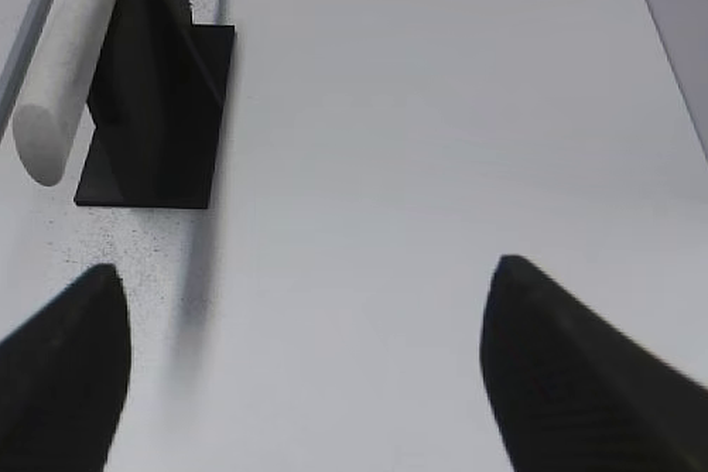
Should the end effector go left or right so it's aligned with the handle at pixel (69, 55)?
Left, judging by the image.
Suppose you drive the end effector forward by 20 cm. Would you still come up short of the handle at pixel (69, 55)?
No.
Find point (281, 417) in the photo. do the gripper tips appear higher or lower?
In the photo, the gripper tips appear higher than point (281, 417).
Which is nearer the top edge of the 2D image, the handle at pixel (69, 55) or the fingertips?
The handle at pixel (69, 55) is nearer the top of the 2D image than the fingertips.
